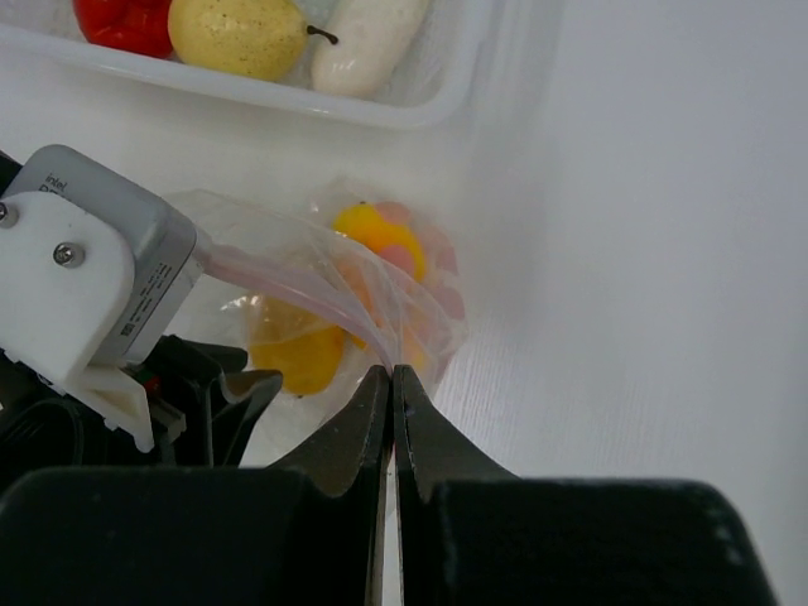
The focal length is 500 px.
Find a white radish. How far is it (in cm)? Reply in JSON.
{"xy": [374, 30], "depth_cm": 32.4}
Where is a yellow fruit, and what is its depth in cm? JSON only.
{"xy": [296, 344], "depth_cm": 33.5}
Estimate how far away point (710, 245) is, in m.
0.39
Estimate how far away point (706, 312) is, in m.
0.39
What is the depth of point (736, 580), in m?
0.03
